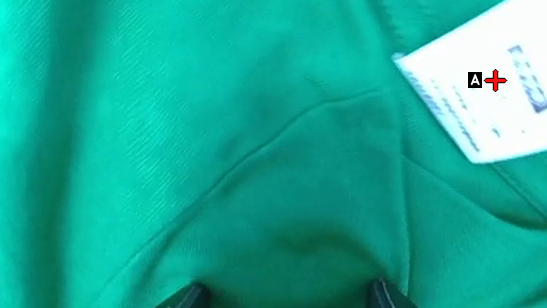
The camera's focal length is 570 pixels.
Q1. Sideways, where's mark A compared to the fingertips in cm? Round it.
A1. 5 cm to the right

